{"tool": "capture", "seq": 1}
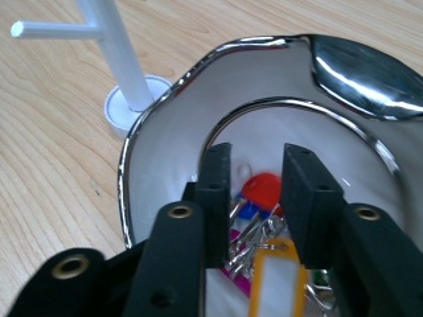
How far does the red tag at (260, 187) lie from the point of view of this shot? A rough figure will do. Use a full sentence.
The distance between the lens and the red tag at (260, 187) is 15 cm.
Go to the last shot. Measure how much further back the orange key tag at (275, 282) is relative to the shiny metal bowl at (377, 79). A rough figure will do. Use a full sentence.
The orange key tag at (275, 282) is farther from the camera than the shiny metal bowl at (377, 79) by 4 cm.
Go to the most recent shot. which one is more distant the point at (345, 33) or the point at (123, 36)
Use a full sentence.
Between the point at (345, 33) and the point at (123, 36), the object deeper in the scene is the point at (345, 33).
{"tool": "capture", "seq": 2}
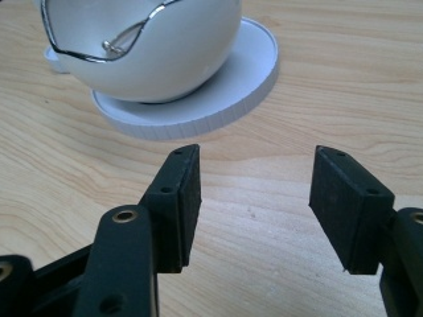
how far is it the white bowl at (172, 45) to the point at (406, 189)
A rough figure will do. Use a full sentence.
The white bowl at (172, 45) and the point at (406, 189) are 16 cm apart.
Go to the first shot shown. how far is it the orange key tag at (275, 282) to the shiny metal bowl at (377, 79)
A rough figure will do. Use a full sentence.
In the real scene, the orange key tag at (275, 282) and the shiny metal bowl at (377, 79) are separated by 9 cm, point to point.
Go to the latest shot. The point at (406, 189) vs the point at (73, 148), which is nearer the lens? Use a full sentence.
Between the point at (406, 189) and the point at (73, 148), the one more in the foreground is the point at (406, 189).
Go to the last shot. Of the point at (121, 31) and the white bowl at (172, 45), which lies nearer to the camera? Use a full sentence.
Of the point at (121, 31) and the white bowl at (172, 45), the camera is closer to the white bowl at (172, 45).
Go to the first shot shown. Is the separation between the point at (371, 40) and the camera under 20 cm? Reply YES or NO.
NO.
